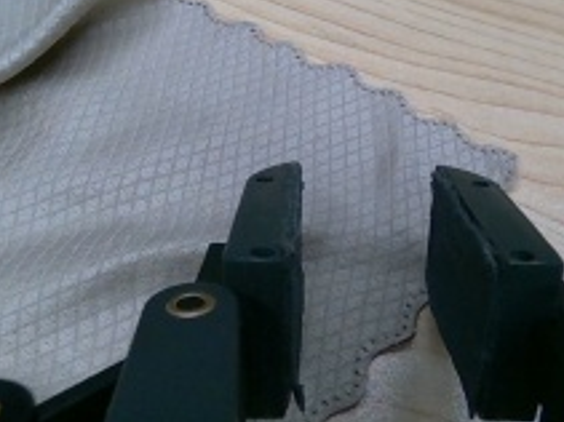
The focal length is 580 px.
**Question:** If I'm looking through this camera, how far away is the point at (455, 6)?
**Answer:** 14.5 centimeters

**Question:** How far is the point at (455, 6) away from the point at (116, 244)?
**Answer:** 10.4 centimeters

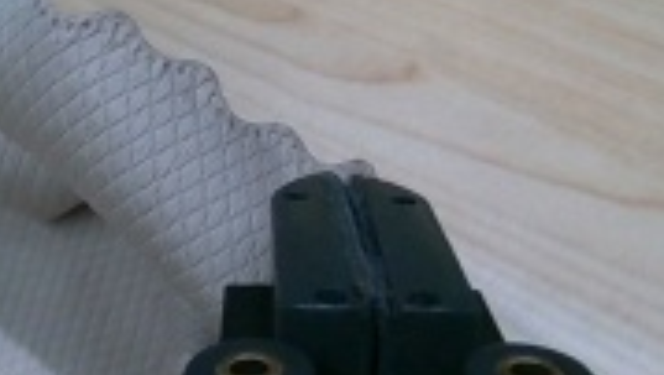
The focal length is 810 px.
**Question:** If I'm looking through this camera, how far away is the point at (539, 321)?
**Answer:** 15.2 centimeters

**Question:** How far is the point at (539, 321) away from the point at (395, 280)?
**Answer:** 7.9 centimeters

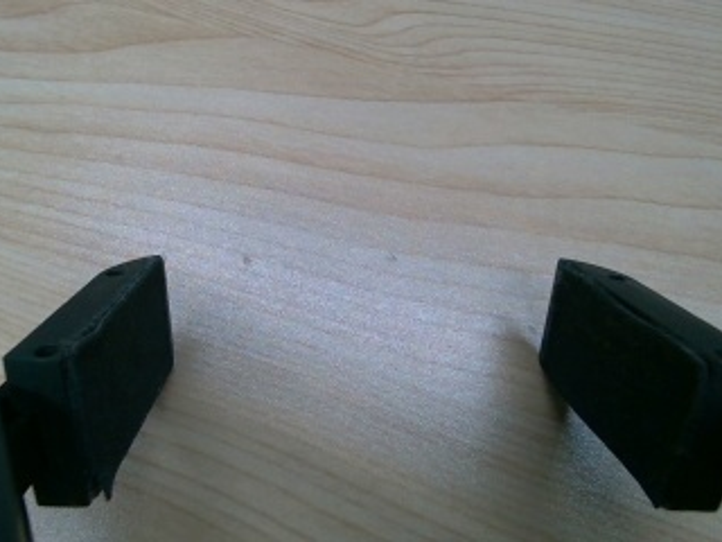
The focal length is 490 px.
**Question:** If I'm looking through this camera, how far away is the point at (384, 274)?
**Answer:** 11.1 centimeters

**Question:** How far is the point at (477, 319) away from the point at (380, 55)?
**Answer:** 8.5 centimeters

